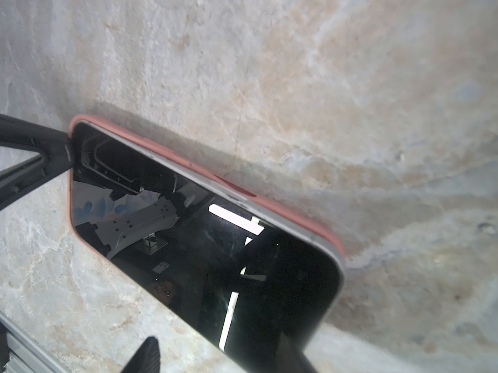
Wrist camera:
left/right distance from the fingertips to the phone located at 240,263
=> Right 1.1 cm.
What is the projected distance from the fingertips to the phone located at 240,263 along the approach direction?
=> Around 2.4 cm.
